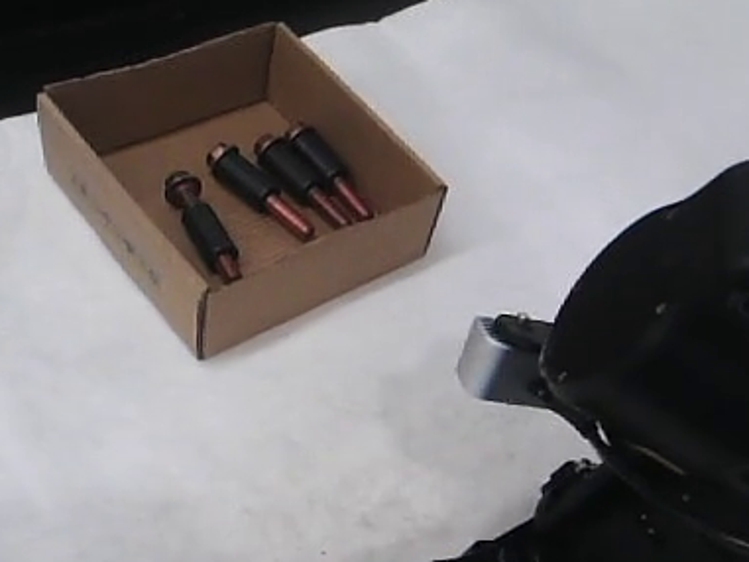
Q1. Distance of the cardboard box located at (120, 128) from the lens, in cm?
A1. The cardboard box located at (120, 128) lies at roughly 53.2 centimeters from the camera.

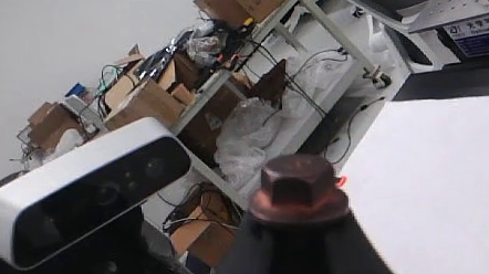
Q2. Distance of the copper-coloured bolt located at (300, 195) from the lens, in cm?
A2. The copper-coloured bolt located at (300, 195) lies at roughly 10.3 centimeters from the camera.

